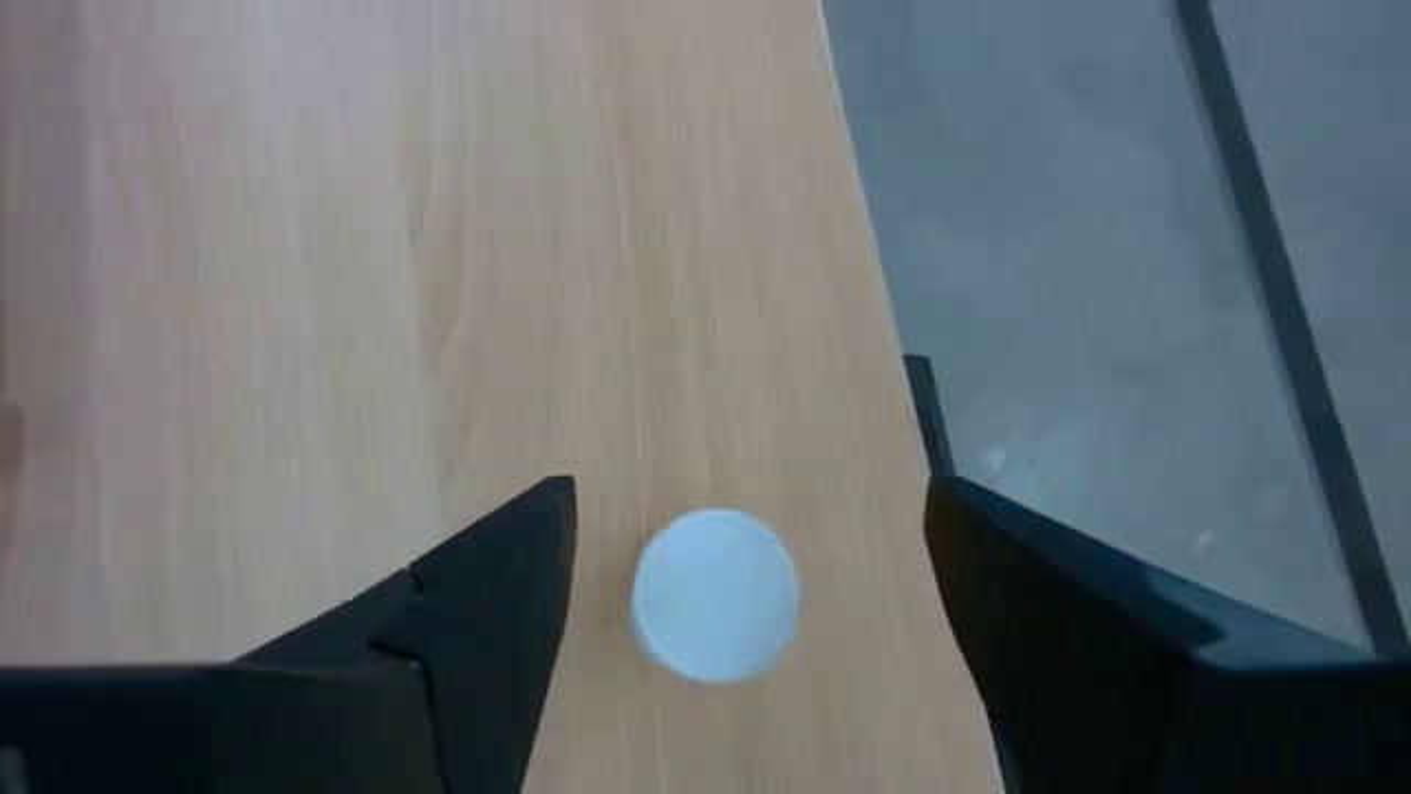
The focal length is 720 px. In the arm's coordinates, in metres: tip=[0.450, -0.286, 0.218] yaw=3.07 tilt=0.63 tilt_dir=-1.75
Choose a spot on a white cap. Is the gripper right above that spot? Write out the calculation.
White cap: at (717, 596)
Going straight down, the gripper lands at: (762, 516)
Offset right in the image: about -0.007 m
Offset up in the image: about -0.013 m
Image right, in the arm's axes = (cos(yaw), sin(yaw)) = (cos(3.07), sin(3.07)) = (-0.997, 0.072)
Image up, in the arm's axes = (-sin(yaw), cos(yaw)) = (-0.072, -0.997)
Move = offset right * image right + offset up * image up = -0.007 * (-0.997, 0.072) + (-0.013) * (-0.072, -0.997) = (0.008, 0.012) m
Target = tip + move = (0.450, -0.286) + (0.008, 0.012) = (0.458, -0.274) m
Length of the move = sqrt(0.008^2 + 0.012^2) = 0.014 m
Lined up (within 0.02 m)? 0.014 < 0.02, so yes
